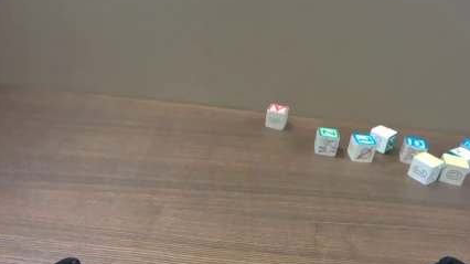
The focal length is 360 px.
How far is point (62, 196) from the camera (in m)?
0.374
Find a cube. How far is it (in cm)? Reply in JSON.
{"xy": [427, 165], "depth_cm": 47.4}
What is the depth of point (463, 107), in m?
0.625
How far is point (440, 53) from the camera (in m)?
0.580
